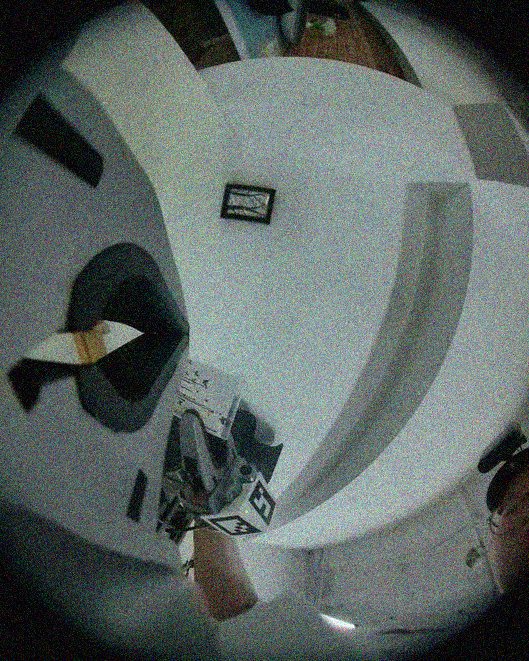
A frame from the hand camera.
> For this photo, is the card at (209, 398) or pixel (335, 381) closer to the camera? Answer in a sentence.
Of pixel (335, 381) and the card at (209, 398), the one nearer the lens is the card at (209, 398).
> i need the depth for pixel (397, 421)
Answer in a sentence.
The camera is separated from pixel (397, 421) by 38.9 cm.
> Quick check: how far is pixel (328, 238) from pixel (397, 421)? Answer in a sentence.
Measured in 3D, the distance from pixel (328, 238) to pixel (397, 421) is 63.8 cm.
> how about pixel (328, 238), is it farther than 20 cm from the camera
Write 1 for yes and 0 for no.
1
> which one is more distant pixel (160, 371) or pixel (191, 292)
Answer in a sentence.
Of pixel (160, 371) and pixel (191, 292), the one sitting further away is pixel (191, 292).
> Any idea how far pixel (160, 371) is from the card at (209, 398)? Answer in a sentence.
The real-world distance between pixel (160, 371) and the card at (209, 398) is approximately 10.9 cm.
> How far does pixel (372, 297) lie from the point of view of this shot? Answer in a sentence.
Looking through the camera, pixel (372, 297) is about 42.5 cm away.
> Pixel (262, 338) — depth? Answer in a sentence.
From the viewpoint of this photo, pixel (262, 338) is 52.7 cm away.
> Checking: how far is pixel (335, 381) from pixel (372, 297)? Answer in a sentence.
Taking depth into account, pixel (335, 381) and pixel (372, 297) are 31.3 cm apart.
